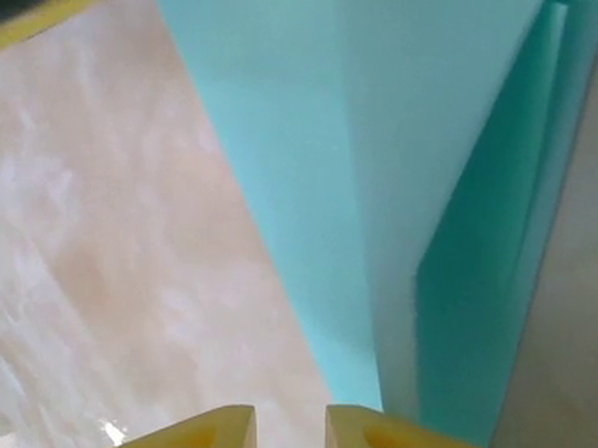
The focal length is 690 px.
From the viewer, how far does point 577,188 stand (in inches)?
3.12

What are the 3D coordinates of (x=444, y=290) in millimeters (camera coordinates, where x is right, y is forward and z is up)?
(20, 96, -9)

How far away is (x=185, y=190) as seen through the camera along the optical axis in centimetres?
13.1

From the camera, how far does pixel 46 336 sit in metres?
0.191

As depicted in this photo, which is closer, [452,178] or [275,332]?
[452,178]

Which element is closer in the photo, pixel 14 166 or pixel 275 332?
pixel 275 332

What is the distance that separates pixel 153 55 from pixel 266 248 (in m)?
0.043

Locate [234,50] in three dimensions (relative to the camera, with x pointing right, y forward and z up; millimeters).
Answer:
(-11, 114, 29)

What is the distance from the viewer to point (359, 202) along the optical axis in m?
0.104

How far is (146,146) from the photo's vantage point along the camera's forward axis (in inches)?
5.39

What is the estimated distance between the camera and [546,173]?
8.2cm

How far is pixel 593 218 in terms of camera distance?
79 millimetres

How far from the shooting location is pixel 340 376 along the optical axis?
115 millimetres

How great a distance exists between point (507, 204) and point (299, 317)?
0.147 ft

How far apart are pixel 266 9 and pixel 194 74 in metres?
0.021

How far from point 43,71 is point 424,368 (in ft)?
0.364

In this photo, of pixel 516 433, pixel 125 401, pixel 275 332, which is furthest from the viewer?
pixel 125 401

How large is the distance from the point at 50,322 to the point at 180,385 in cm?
5.8

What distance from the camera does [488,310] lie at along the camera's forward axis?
0.092m

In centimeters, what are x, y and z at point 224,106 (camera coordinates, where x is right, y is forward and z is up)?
(-1.3, 11.9, 2.0)

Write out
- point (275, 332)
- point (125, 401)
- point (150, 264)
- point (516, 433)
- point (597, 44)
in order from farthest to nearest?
point (125, 401) → point (150, 264) → point (275, 332) → point (516, 433) → point (597, 44)

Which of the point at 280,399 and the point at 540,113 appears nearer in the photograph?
the point at 540,113
